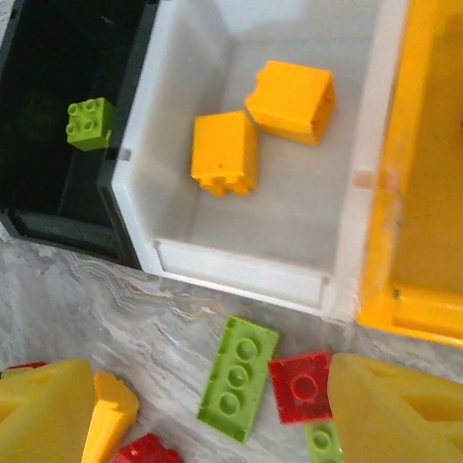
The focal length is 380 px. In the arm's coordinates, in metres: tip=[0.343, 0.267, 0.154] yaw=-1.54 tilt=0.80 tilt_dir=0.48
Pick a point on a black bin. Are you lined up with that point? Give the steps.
Black bin: at (51, 76)
Going straight down, the gripper lands at: (299, 351)
Offset right in the image ≈ -0.159 m
Offset up in the image ≈ 0.194 m
Image right, in the arm's axes = (cos(yaw), sin(yaw)) = (cos(-1.54), sin(-1.54)) = (0.031, -1.000)
Image up, in the arm's axes = (-sin(yaw), cos(yaw)) = (1.000, 0.031)
Move = offset right * image right + offset up * image up = -0.159 * (0.031, -1.000) + 0.194 * (1.000, 0.031) = (0.189, 0.165) m
Goal = tip + move = (0.343, 0.267) + (0.189, 0.165) = (0.532, 0.432) m
Distance to move = sqrt(0.189^2 + 0.165^2) = 0.251 m
Lined up (within 0.02 m)? 0.251 >= 0.02, so no
